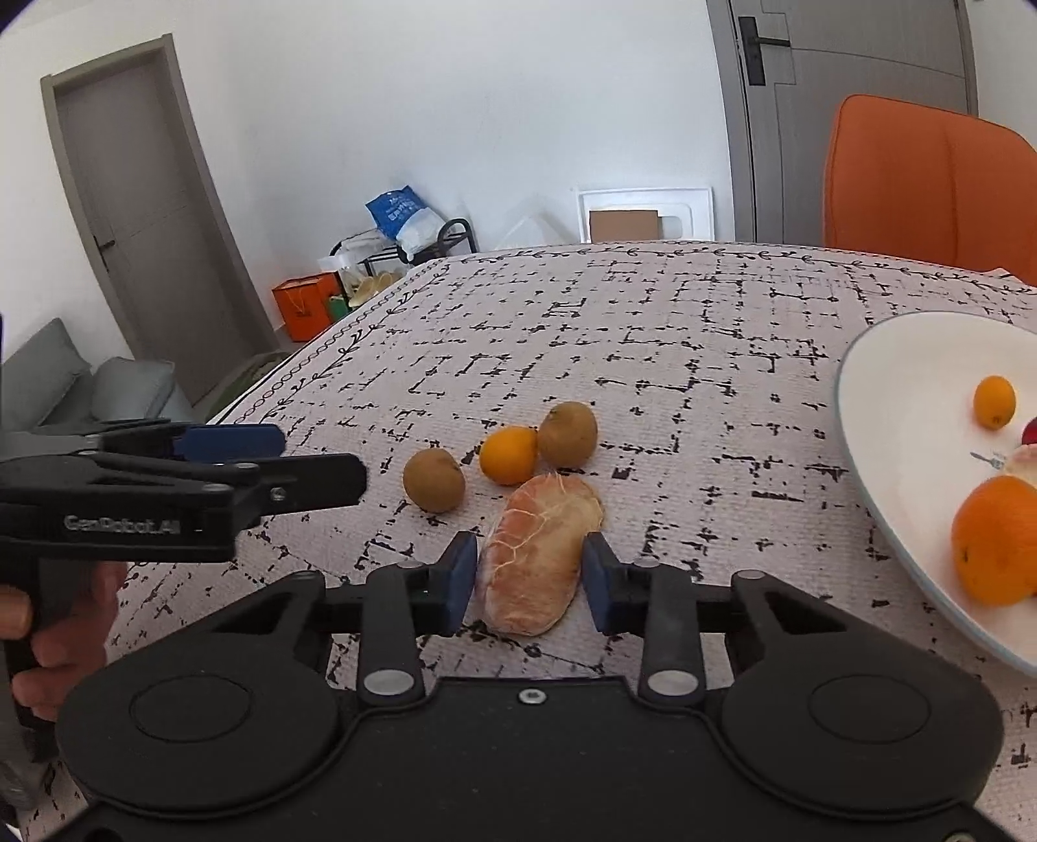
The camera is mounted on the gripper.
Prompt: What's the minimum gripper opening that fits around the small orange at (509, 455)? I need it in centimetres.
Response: 2.5 cm.

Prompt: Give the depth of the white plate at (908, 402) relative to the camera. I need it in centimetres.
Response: 17.0 cm.

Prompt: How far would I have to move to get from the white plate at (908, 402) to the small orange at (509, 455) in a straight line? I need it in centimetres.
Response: 18.3 cm.

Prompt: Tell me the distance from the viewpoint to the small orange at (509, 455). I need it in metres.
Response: 0.200 m.

